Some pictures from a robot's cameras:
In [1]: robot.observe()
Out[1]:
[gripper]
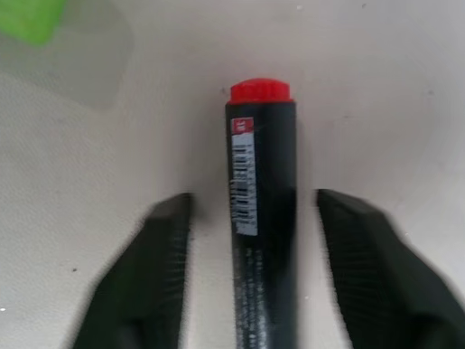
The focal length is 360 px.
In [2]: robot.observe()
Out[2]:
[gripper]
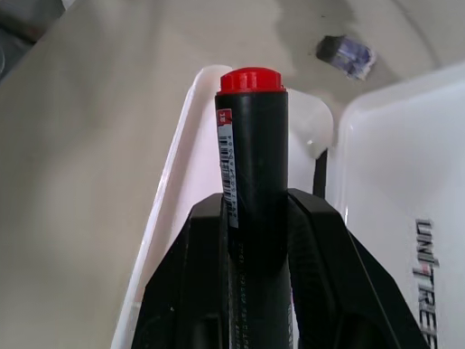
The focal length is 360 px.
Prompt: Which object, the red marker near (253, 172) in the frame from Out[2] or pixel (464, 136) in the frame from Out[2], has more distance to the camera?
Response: Pixel (464, 136) in the frame from Out[2].

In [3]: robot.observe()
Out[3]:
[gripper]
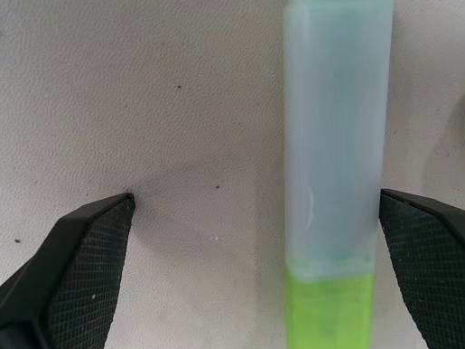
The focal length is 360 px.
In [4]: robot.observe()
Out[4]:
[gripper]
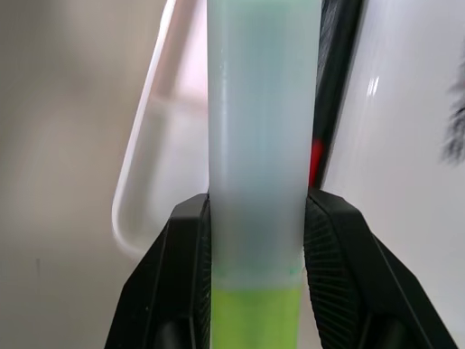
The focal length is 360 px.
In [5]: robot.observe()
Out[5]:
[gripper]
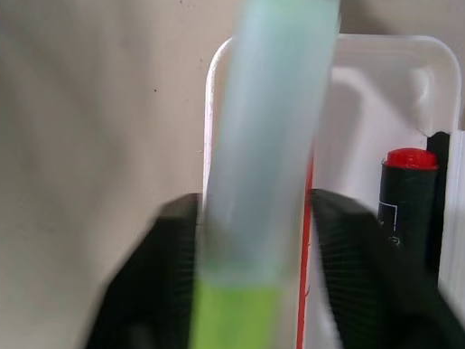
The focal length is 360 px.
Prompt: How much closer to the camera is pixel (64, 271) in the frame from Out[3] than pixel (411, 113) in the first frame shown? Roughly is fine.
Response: 4cm.

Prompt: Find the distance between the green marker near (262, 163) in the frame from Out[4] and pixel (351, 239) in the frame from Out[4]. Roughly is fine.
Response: Roughly 3cm.

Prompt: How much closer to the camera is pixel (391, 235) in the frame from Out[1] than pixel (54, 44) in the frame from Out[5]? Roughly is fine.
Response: 7cm.

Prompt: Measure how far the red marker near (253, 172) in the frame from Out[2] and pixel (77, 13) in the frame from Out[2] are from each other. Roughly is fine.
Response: Roughly 17cm.

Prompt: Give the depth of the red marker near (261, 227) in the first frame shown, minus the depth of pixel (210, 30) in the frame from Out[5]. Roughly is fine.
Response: -5cm.

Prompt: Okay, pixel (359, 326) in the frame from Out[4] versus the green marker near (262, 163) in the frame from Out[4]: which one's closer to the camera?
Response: Pixel (359, 326) in the frame from Out[4].

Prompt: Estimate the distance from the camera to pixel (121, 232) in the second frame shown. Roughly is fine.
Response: Roughly 16cm.

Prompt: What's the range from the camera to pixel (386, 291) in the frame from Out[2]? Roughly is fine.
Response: Roughly 6cm.

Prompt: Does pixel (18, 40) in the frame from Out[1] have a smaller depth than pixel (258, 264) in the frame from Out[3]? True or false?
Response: True.

